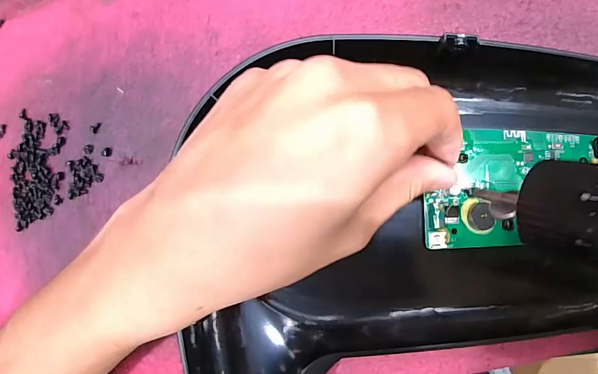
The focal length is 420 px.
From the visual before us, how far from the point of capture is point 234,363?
0.200 meters

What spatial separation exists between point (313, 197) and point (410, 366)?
0.132m

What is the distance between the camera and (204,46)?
0.723 ft

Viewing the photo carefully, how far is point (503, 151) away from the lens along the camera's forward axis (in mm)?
196

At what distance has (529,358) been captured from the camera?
7.75 inches

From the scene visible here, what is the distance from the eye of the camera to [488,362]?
0.650ft

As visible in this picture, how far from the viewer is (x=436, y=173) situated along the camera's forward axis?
0.555 feet

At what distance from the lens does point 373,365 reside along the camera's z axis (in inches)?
8.02

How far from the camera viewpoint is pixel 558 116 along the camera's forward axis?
0.645 feet

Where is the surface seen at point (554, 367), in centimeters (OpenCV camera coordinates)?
(34.0, 23.8, 45.1)

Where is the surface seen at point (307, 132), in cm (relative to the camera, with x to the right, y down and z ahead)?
(0.2, -1.5, 11.8)

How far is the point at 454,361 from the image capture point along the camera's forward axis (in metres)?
0.200

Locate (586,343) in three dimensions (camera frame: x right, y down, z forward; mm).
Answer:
(168, 90, 193)
